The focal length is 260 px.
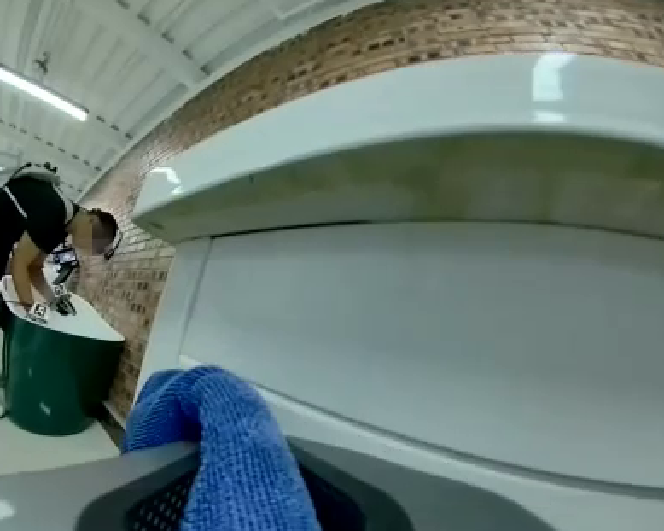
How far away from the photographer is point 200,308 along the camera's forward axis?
0.161m

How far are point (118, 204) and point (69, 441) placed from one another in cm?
206.6

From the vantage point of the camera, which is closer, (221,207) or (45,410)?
(221,207)

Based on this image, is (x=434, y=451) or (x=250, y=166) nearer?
(x=434, y=451)

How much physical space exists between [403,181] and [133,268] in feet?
5.317

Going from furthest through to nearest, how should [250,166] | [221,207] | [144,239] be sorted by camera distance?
1. [144,239]
2. [221,207]
3. [250,166]

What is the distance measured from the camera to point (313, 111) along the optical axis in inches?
4.43

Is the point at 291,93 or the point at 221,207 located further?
the point at 291,93

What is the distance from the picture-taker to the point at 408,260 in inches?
4.69

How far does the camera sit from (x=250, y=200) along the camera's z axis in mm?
134

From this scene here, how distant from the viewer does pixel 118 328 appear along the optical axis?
1087 mm

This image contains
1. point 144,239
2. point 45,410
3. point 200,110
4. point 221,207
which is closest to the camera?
point 221,207

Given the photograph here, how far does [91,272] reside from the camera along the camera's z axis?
65.47 inches

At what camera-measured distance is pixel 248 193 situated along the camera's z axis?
0.129m

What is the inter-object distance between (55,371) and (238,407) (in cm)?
120.8

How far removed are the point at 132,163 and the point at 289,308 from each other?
2.987 meters

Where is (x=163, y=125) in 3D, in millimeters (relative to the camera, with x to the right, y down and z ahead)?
(-1494, -1421, 2018)

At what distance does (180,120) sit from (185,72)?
0.564 metres

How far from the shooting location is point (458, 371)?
0.094m

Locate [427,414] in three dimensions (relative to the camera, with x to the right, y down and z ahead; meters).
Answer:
(0.039, 0.054, 0.091)

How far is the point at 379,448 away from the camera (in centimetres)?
9.1

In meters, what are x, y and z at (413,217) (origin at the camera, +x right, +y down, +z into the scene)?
(0.038, -0.022, 0.123)

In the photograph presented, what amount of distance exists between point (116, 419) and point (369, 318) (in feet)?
4.651
